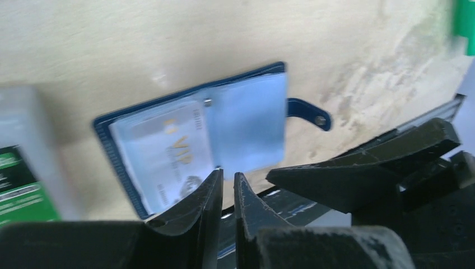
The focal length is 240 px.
* **finger-to-green label near 27,205 gap:** 10.2 cm.
* **the card holder near 212,126 sideways distance from gripper:** Left 1.5 cm.
* **sensor-to-card holder near 212,126 distance:** 19.4 cm.
